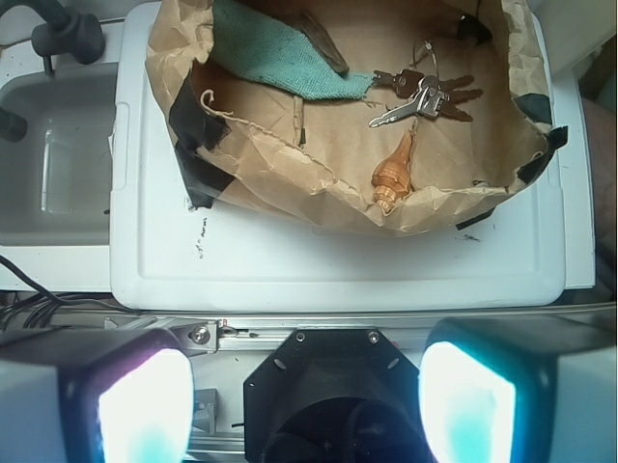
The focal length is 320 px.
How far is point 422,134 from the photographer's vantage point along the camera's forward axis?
0.29 meters

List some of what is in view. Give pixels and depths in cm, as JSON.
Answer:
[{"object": "white tray", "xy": [319, 265], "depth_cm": 28.3}]

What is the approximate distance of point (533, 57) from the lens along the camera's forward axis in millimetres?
178

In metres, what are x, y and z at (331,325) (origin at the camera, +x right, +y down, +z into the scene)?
(0.033, 0.078, 0.277)

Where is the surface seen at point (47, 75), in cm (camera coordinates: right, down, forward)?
(-25.5, -16.7, 30.3)

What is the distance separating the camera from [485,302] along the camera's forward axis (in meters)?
0.28

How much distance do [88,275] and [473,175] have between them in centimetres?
36.7

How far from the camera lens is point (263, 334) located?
281mm

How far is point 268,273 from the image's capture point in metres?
0.28

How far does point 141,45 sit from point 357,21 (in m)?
0.21

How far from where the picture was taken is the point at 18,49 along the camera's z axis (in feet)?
1.01

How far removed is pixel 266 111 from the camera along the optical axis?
290 mm

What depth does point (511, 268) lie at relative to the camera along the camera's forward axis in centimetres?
28.1

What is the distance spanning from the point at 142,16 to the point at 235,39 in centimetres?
11.9

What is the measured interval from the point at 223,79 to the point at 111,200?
15.2 centimetres
